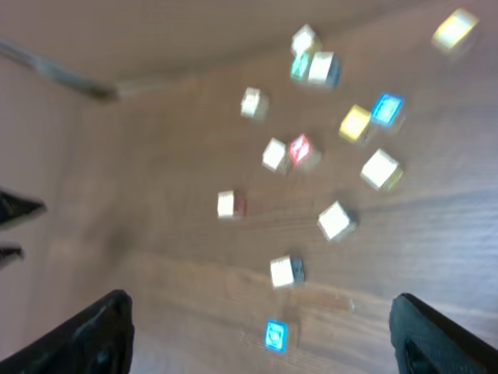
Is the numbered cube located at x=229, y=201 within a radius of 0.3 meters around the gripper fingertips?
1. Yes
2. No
2

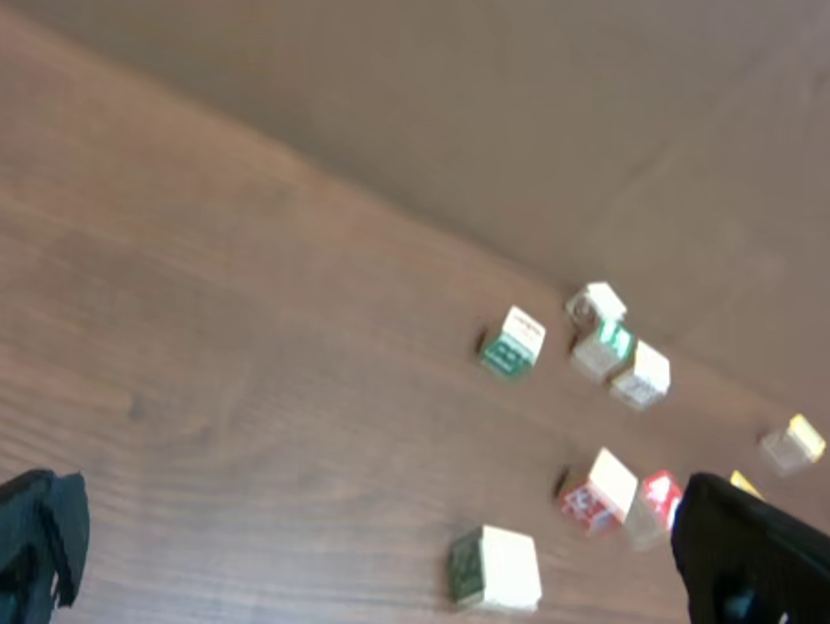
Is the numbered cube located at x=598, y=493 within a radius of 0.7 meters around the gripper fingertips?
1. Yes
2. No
1

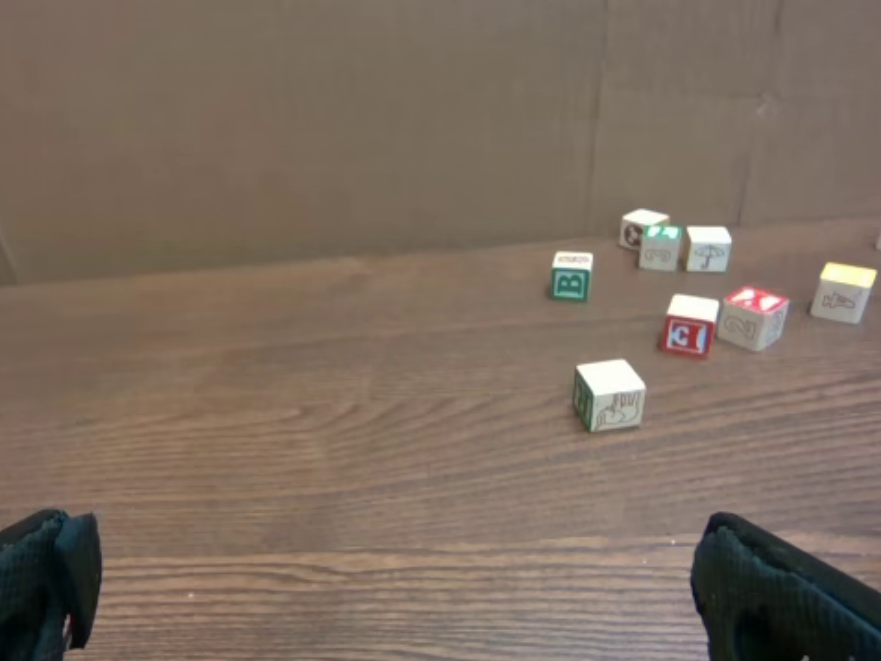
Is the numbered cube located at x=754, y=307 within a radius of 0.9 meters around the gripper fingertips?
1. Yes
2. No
1

